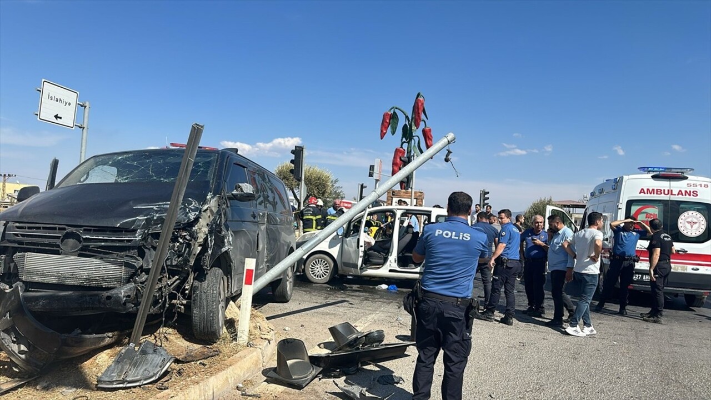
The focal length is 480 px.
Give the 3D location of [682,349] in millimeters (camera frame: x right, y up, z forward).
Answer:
(4433, -2027, 6504)

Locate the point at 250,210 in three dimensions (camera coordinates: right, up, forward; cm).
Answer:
(-124, -12, 570)

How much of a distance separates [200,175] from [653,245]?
7604 millimetres

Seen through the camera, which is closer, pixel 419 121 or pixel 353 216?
pixel 353 216

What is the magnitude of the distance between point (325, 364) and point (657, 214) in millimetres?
8140

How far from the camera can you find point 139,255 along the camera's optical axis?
390cm

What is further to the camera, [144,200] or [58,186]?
[58,186]

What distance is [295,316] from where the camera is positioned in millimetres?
7074

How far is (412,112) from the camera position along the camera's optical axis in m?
14.1

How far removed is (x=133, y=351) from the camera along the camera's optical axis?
3842 millimetres

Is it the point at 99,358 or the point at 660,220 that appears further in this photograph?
the point at 660,220

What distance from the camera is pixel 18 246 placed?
12.9 ft

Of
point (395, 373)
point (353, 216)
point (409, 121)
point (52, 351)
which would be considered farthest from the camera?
point (409, 121)

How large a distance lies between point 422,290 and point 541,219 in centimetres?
507

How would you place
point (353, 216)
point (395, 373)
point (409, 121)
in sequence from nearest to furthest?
point (395, 373)
point (353, 216)
point (409, 121)

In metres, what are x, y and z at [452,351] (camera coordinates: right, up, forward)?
(0.76, -1.18, 3.74)

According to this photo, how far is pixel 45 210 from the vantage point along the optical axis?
4.12m

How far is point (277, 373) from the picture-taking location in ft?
14.8

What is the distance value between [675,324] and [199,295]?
318 inches

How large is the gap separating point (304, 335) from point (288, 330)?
0.99ft

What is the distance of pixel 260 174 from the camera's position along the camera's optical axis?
22.4 feet

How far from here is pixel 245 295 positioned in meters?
4.89

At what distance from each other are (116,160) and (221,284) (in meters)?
2.18
